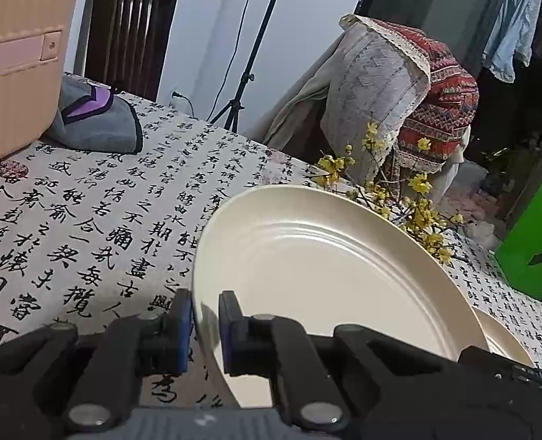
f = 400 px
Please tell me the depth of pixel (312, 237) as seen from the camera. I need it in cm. 25.9 centimetres
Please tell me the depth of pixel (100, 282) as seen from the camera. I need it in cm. 29.6 centimetres
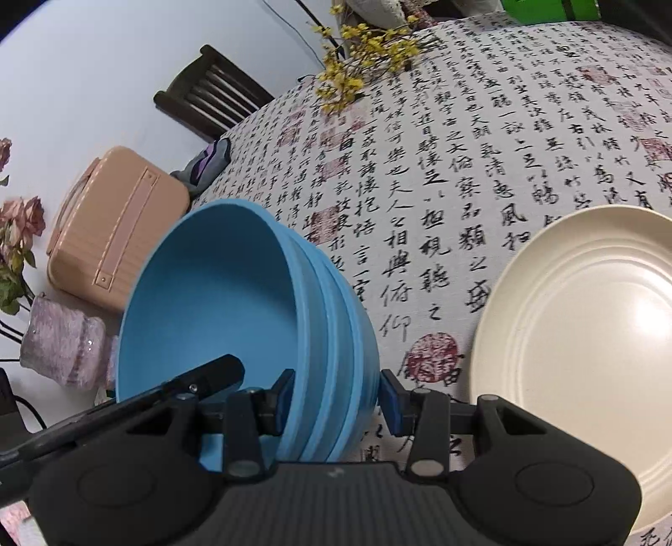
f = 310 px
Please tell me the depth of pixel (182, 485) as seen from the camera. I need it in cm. 4.6 centimetres
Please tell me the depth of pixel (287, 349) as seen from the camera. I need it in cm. 17.4 centimetres
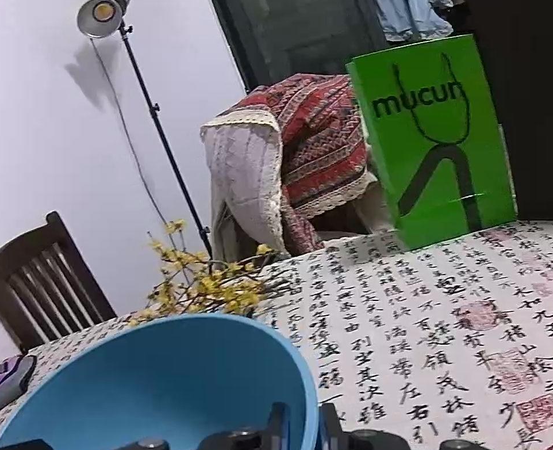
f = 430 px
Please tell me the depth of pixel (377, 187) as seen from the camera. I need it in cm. 121.8 centimetres
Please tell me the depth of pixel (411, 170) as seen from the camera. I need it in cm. 56.5 centimetres
